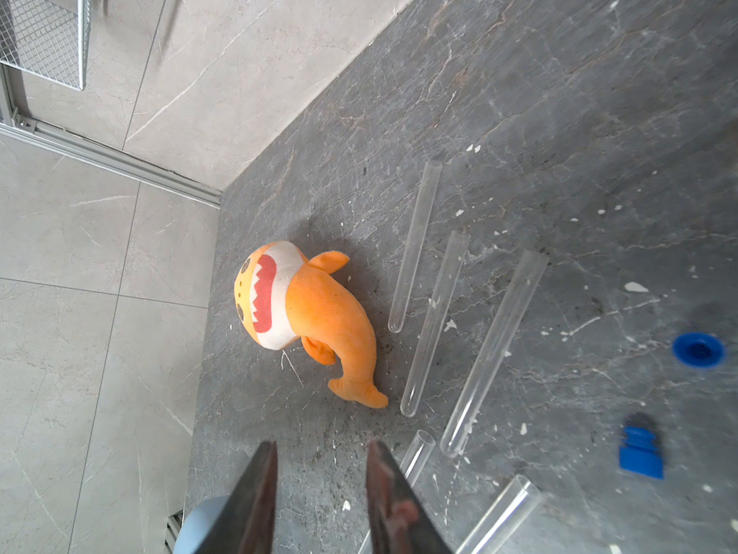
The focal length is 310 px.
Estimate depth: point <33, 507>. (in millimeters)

461 mm

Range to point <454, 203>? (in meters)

0.283 m

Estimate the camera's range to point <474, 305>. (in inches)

10.1 in

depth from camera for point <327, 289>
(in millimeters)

306 mm

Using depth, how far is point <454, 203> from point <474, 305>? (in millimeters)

85 mm

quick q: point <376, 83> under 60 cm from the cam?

Yes

